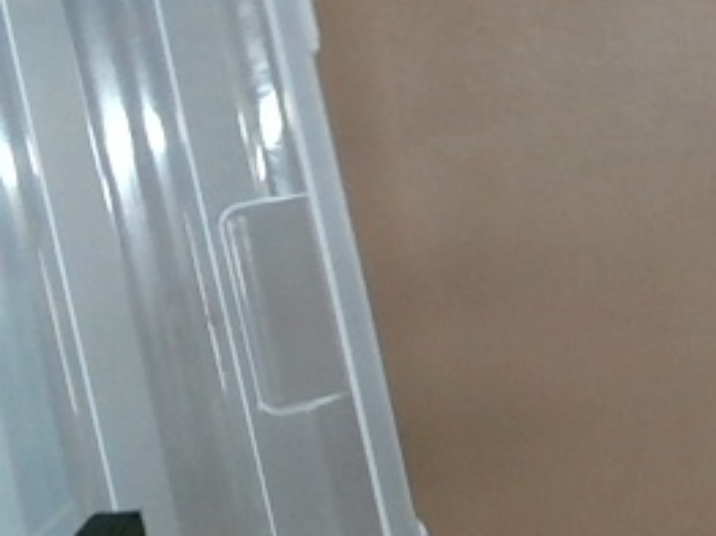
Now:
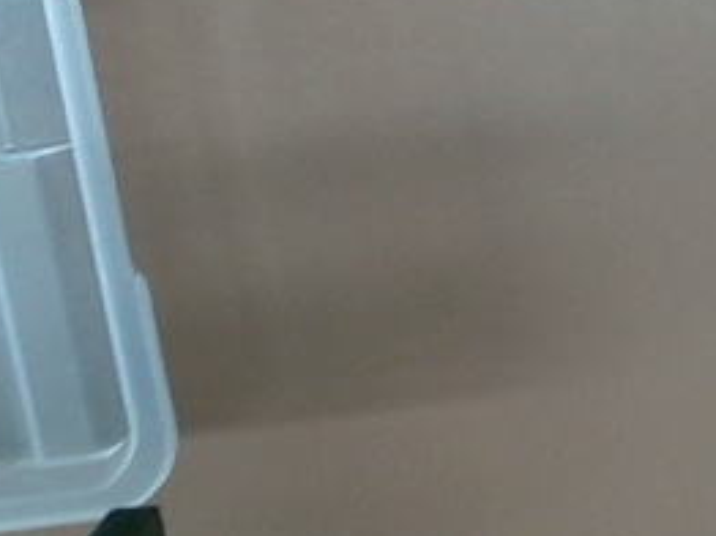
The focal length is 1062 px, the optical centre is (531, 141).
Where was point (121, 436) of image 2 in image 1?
out of view
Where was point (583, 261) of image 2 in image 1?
out of view
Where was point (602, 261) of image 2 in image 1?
out of view
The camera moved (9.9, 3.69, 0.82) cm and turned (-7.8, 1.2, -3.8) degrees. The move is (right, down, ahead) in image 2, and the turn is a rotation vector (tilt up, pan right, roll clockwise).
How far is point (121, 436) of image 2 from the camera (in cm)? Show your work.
Match in image 1: out of view, so can't triangulate
Depth by eye ≈ 43.2 cm
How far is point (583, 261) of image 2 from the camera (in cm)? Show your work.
Match in image 1: out of view, so can't triangulate
Depth by eye ≈ 60.1 cm
